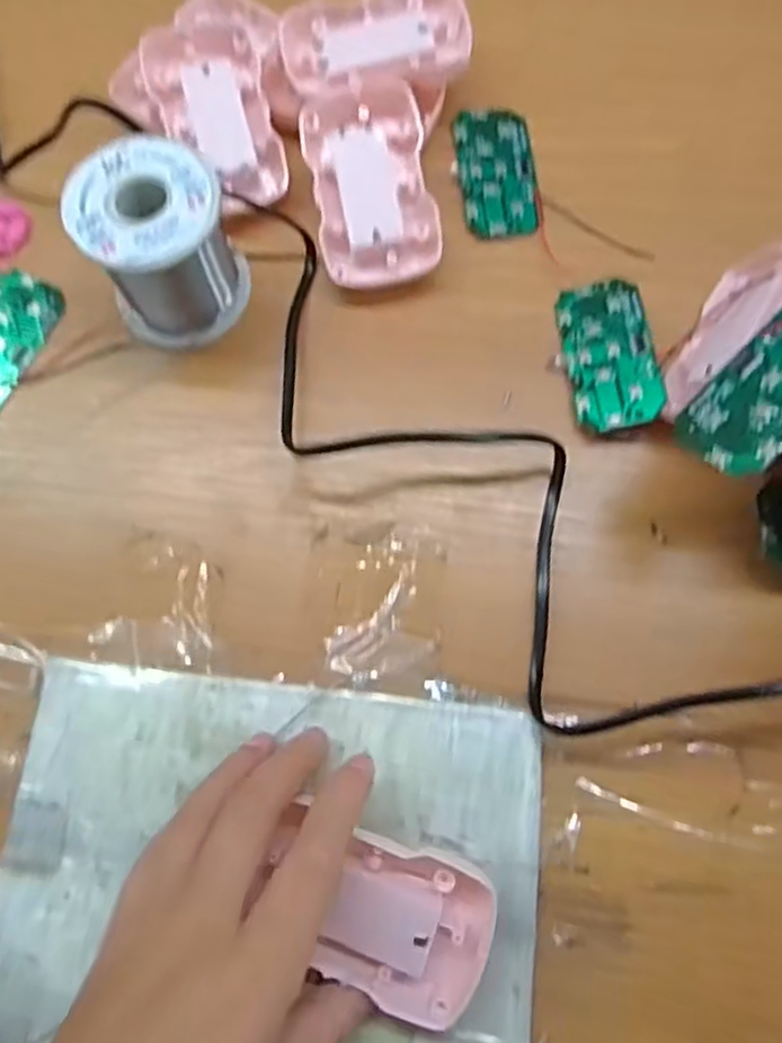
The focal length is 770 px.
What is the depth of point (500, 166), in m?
0.375
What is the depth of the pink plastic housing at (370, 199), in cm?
35.9
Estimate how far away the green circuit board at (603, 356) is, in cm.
34.1
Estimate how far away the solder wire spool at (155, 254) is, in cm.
33.4
